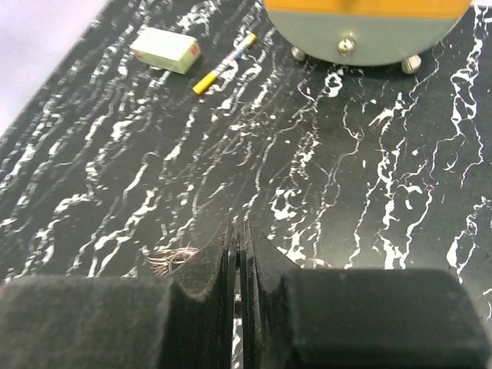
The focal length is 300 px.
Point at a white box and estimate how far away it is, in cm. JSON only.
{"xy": [173, 51], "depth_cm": 49.5}
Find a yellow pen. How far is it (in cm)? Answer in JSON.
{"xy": [201, 88], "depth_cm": 48.2}
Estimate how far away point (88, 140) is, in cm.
51.1
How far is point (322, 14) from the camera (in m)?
0.356
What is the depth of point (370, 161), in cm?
36.7
